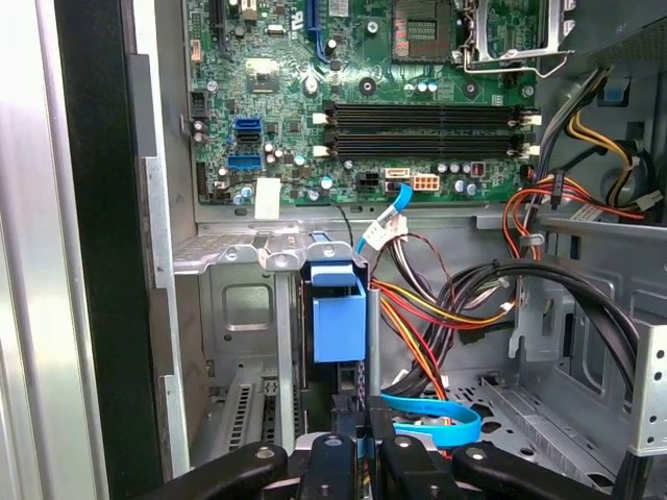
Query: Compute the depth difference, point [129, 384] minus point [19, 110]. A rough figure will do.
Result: -14 cm
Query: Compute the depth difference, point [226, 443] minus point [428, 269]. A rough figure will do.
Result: -9 cm
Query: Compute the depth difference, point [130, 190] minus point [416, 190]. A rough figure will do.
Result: -16 cm
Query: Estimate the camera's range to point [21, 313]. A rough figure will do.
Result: 30 cm
